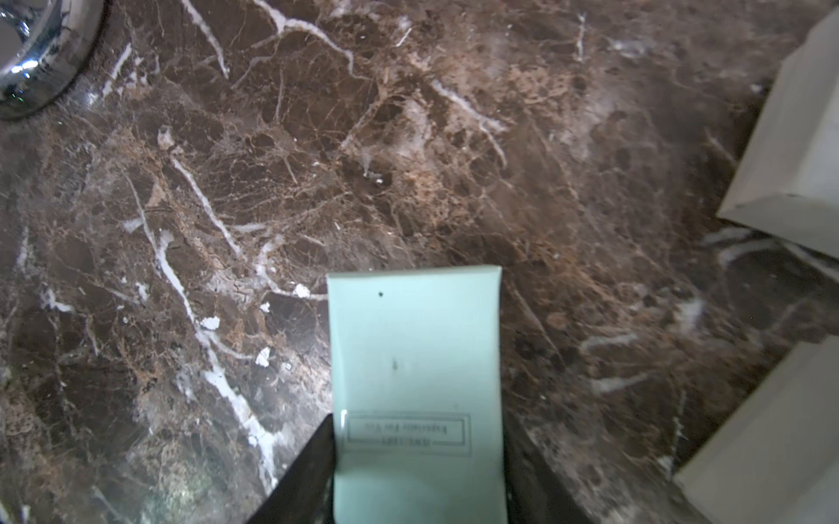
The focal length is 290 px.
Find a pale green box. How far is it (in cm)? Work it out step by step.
Location: (415, 371)
Edge pixels: (333, 399), (501, 394)
Apparent span = √((501 − 333)² + (399 − 394)²) = 168 px
Actual span ≈ 4.5 cm
Depth = focal length × actual span ÷ apparent span = 290 × 4.5 ÷ 168 = 7.8 cm
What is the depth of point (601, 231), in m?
0.136
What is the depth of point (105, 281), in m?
0.186
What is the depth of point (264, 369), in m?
0.159
